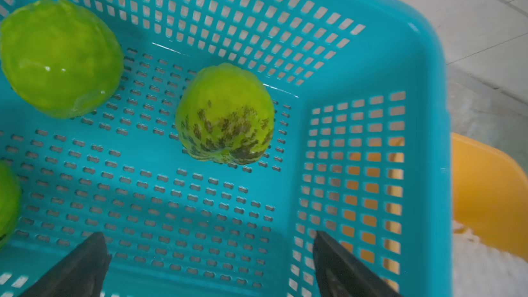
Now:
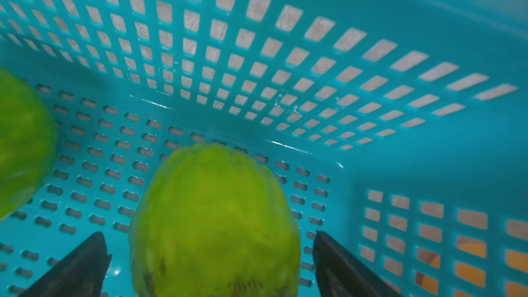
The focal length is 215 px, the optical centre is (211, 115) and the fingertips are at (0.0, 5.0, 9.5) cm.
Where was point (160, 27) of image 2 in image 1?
out of view
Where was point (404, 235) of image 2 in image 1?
[329, 125]
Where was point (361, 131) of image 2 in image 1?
[306, 65]
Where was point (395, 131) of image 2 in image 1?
[323, 63]
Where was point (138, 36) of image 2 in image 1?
out of view
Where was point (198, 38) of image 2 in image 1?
out of view
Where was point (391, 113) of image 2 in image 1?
[318, 48]
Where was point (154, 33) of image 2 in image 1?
out of view
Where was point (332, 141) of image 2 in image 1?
[291, 77]
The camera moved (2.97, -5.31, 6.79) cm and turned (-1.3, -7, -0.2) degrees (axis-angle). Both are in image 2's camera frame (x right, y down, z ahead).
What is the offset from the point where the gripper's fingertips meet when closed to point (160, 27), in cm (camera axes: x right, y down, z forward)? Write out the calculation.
Same point in image 1: out of view, so can't triangulate
Estimated depth ≈ 9.0 cm
Right of the camera ≈ -2.1 cm
Down from the camera ≈ -3.4 cm
From the fingertips = (right, down, depth) - fingertips = (-2.1, -3.4, 9.0) - (0.0, 5.0, 9.5) = (-2.1, -8.4, -0.5) cm
Between the fingers? no
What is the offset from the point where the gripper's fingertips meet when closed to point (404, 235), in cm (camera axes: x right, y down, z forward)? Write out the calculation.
Same point in image 1: (329, 125)
Lens distortion: small
With the camera's turn undone = (329, 125) rotated by (1.3, 7, 0.2) degrees = (366, 121)
Disparity in y = 121 - 235 = -114 px
Pixels from centre = 121 - 115 = 6 px
Depth = (focal length · move down - pixels from centre · move ahead) / disparity = (215 · (-5.31) - 6 · 6.79) / (-114) = (-1141.65 - 40.74) / (-114) = -1182.39 / (-114) = 10.4 cm
Right of the camera ≈ 9.4 cm
Down from the camera ≈ 5.4 cm
From the fingertips = (right, down, depth) - fingertips = (9.4, 5.4, 10.4) - (0.0, 5.0, 9.5) = (9.4, 0.4, 0.9) cm
Between the fingers? no
